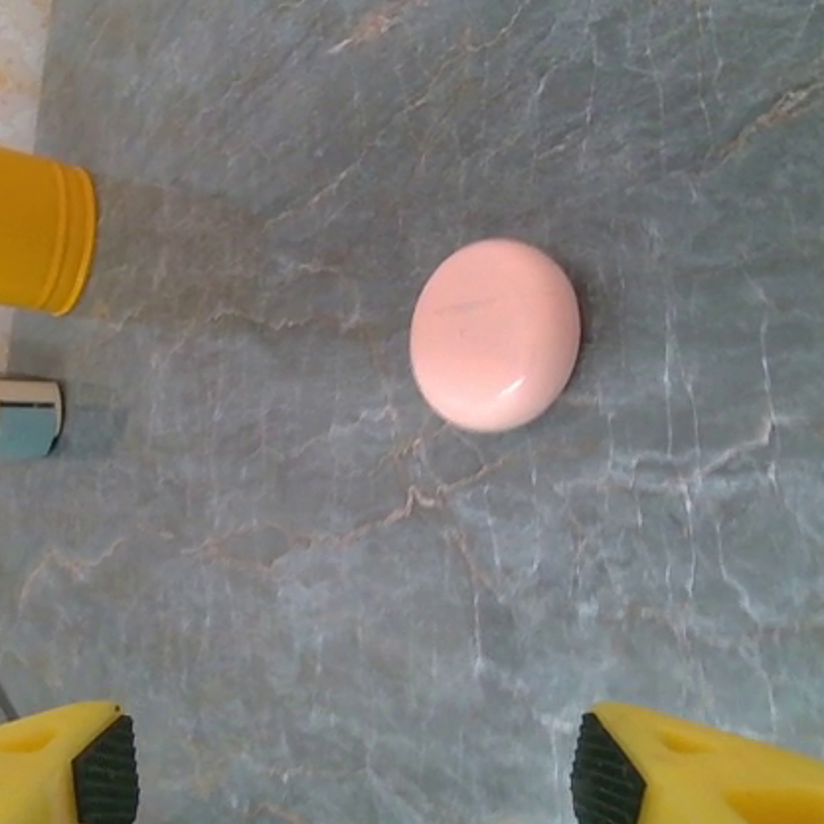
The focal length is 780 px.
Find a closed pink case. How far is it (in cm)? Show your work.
Position in the image: (494, 334)
Opposite edges: (495, 240), (495, 431)
Span in the image = 431 - 240 = 191 px
True span ≈ 4.8 cm
Depth = focal length · true span / span in the image = 780 · 4.8 / 191 = 19.6 cm
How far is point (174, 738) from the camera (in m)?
0.347
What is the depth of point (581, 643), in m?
0.190
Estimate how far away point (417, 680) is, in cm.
23.3
